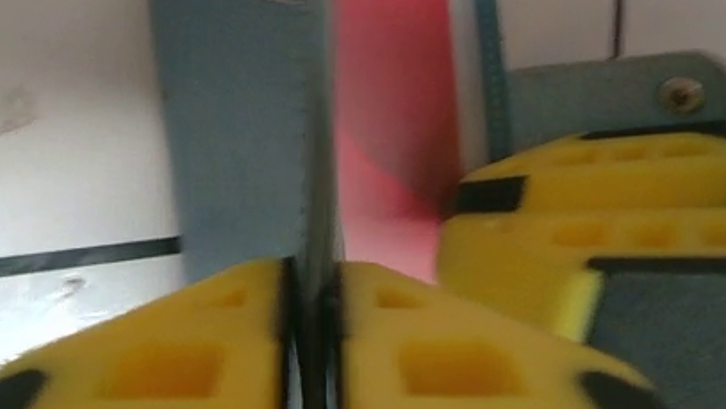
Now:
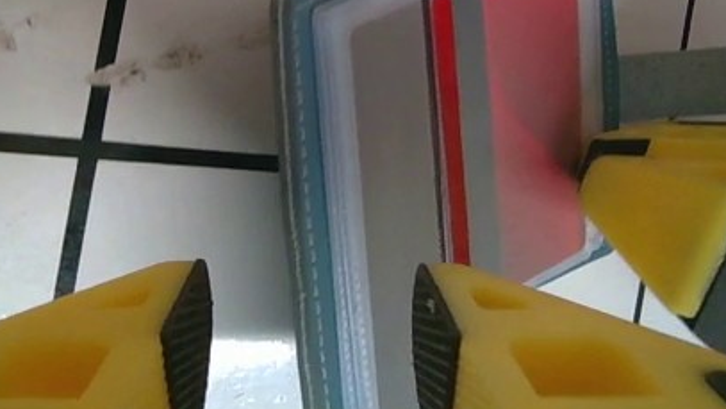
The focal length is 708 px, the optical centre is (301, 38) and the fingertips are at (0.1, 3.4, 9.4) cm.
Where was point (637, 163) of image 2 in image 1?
[491, 228]
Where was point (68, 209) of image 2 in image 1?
out of view
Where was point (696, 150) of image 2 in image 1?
[578, 191]
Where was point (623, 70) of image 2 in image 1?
[514, 87]
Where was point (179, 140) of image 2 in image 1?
out of view
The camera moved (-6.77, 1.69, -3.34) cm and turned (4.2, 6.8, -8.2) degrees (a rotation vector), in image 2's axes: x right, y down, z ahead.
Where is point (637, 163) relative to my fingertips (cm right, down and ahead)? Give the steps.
Same point in image 1: (491, 228)
Lens distortion: small
Without the rotation = (491, 228) rotated by (-4.2, -6.8, 8.2) degrees = (374, 299)
Parallax in x = 374 - 637 = -263 px
Pixels from centre = 374 - 301 = 73 px
Depth = (focal length * move right - pixels from centre * move ahead) / parallax = (708 * (-6.77) - 73 * (-3.34)) / (-263) = (-4793.16 - (-243.82)) / (-263) = -4549.34 / (-263) = 17.3 cm
Right of the camera = (x - centre x) * depth / focal length = (637 - 301) * 17.3 / 708 = 8.2 cm
Down from the camera = (y - centre y) * depth / focal length = (163 - 38) * 17.3 / 708 = 3.1 cm
From the fingertips = (right, down, depth) - fingertips = (8.2, 3.1, 17.3) - (0.1, 3.4, 9.4) = (8.1, -0.3, 7.9) cm
Is that point where the fingertips would close? no
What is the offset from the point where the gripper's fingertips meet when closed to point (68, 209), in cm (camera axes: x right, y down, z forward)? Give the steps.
Same point in image 1: out of view, so can't triangulate
Estimated depth: about 14.0 cm
Right of the camera = (x - centre x) * depth / focal length = (68 - 301) * 14.0 / 708 = -4.6 cm
Down from the camera = (y - centre y) * depth / focal length = (209 - 38) * 14.0 / 708 = 3.4 cm
From the fingertips = (right, down, depth) - fingertips = (-4.6, 3.4, 14.0) - (0.1, 3.4, 9.4) = (-4.7, 0.0, 4.6) cm
Is that point where the fingertips would close? no
